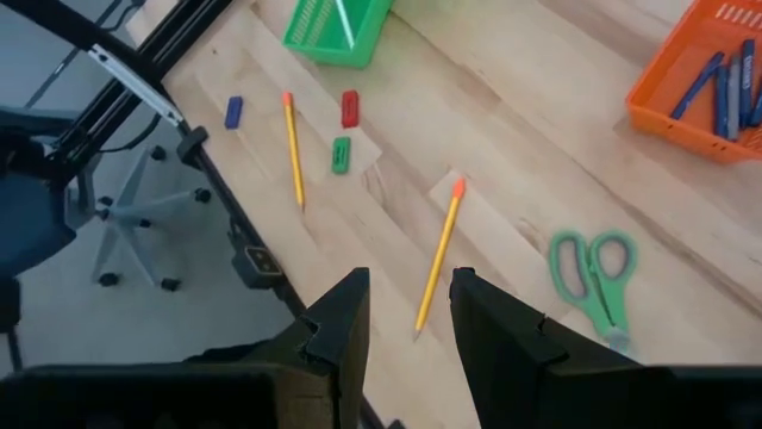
Question: If the arms must not cross, with one working from the image's left and the other from its right, which object goes to the right arm, the green eraser at (339, 166) or the yellow pencil at (458, 190)?
(A) the yellow pencil (B) the green eraser
Answer: A

Question: If a spotlight sweeping sideways lit the red eraser at (350, 99) first and then the green-handled scissors at (599, 302), which way was it moving, right or left?
(A) right (B) left
Answer: A

Question: Put a dot at the midpoint of the green-handled scissors at (599, 302) and the yellow pencil at (458, 190): is the yellow pencil at (458, 190) to the dot's right or left?
(A) left (B) right
Answer: A

Question: If the picture were flipped upside down, would the green-handled scissors at (599, 302) be above the yellow pencil at (458, 190)?
(A) no (B) yes
Answer: B

